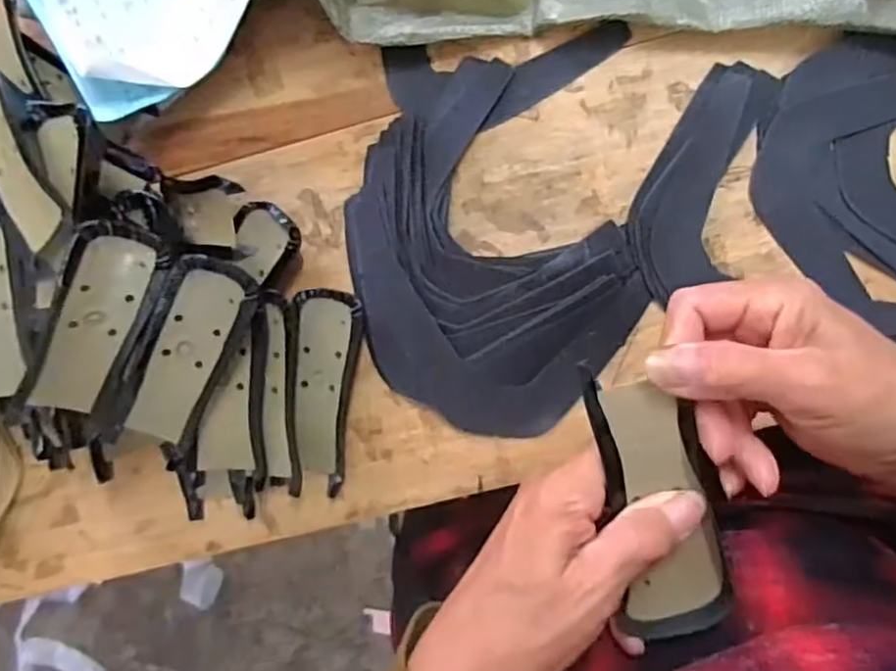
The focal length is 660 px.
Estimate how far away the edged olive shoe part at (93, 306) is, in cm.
33.6
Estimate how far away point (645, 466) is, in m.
0.269
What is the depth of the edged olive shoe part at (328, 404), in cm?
39.1
